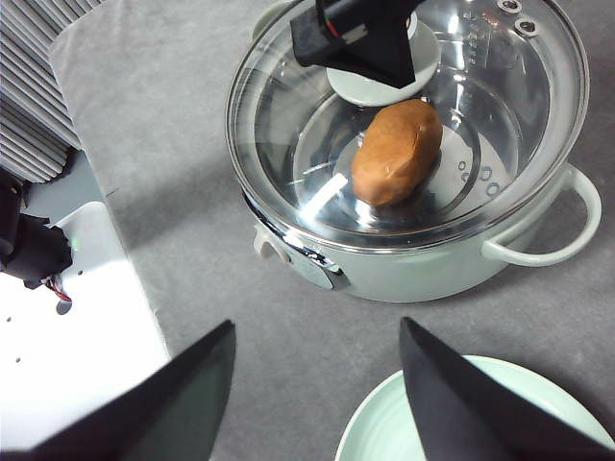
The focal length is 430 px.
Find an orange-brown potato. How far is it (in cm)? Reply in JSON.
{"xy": [396, 156], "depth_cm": 32.0}
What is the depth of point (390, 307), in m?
0.380
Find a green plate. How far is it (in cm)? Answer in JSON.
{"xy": [381, 432], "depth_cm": 33.6}
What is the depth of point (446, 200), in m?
0.367
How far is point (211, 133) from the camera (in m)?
0.507
